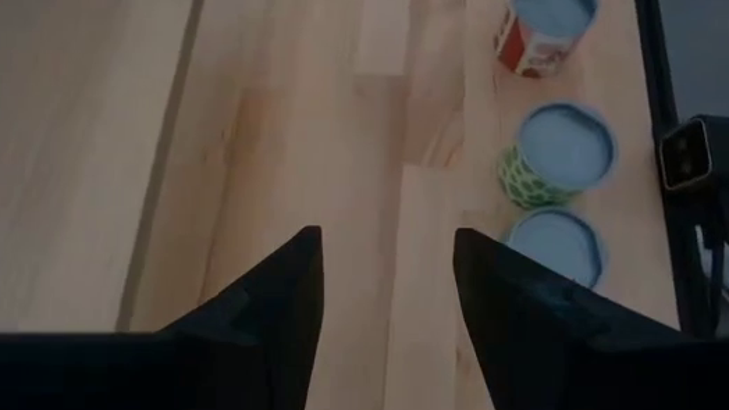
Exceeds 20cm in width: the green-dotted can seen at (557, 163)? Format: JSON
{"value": false}
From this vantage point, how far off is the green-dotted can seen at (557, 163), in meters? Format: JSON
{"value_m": 0.295}
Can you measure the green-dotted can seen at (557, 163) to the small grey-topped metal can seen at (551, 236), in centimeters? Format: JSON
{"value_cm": 5.0}
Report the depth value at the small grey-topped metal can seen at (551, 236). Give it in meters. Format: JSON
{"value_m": 0.300}
